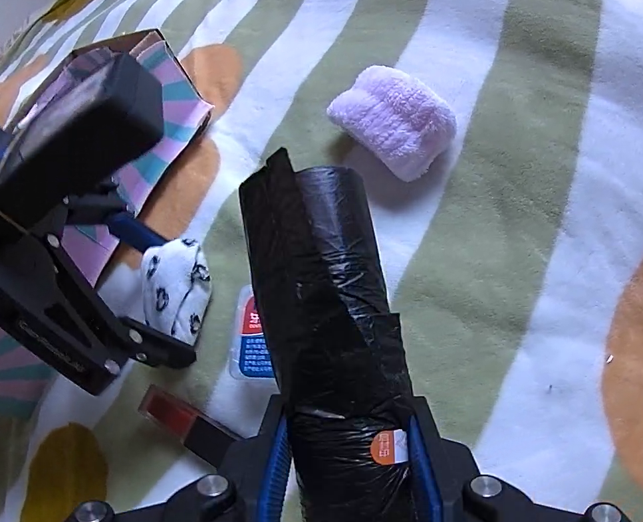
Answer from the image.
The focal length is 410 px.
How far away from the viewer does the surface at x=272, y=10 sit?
about 373 mm
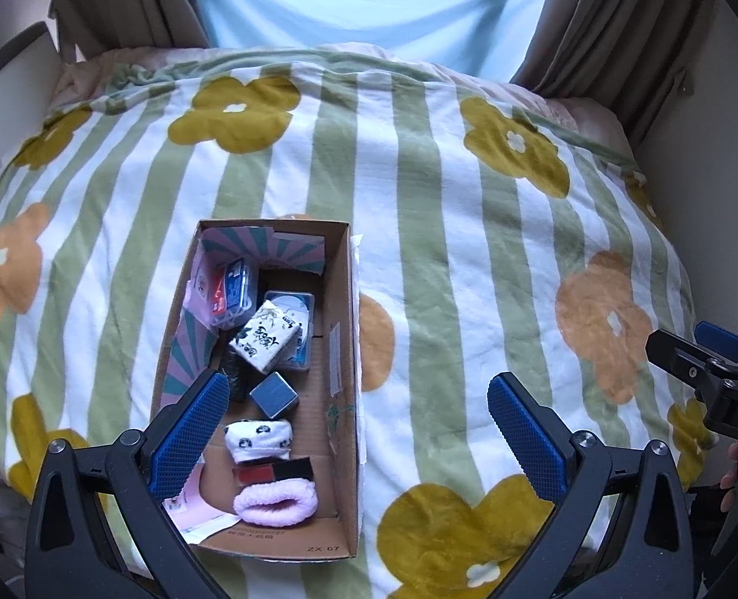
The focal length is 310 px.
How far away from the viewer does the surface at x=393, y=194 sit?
about 456 mm
